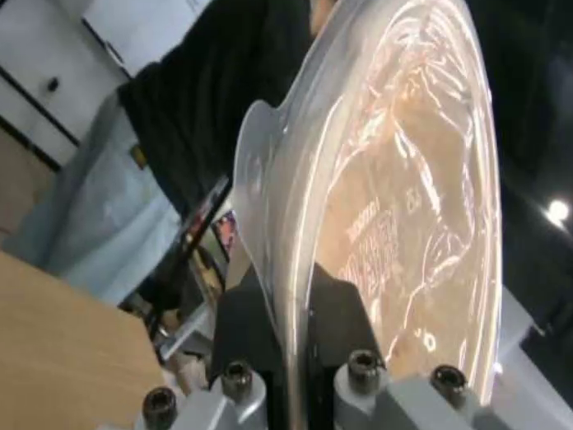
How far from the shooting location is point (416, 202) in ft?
0.664

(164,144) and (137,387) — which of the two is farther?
(164,144)

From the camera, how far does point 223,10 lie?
1.074 m

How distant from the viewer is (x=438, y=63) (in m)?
0.188

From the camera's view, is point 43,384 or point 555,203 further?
point 555,203

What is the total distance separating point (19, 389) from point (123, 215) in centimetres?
59.0

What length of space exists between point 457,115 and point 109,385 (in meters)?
0.654

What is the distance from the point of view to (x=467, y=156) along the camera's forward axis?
0.201 metres

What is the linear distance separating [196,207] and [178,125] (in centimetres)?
20.8

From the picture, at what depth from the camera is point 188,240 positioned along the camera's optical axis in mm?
1478

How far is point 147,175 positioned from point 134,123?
109 mm

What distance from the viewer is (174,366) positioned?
69.53 inches

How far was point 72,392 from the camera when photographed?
1.855 ft

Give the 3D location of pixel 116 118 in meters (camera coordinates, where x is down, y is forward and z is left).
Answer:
(-0.194, 1.037, 0.453)

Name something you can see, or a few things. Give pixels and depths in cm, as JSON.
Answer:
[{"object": "lid", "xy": [398, 194], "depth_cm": 19.9}]

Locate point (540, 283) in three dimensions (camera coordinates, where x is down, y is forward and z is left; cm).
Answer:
(68.1, 547.4, -328.6)

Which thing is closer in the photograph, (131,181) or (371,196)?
(371,196)

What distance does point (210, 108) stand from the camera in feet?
3.463
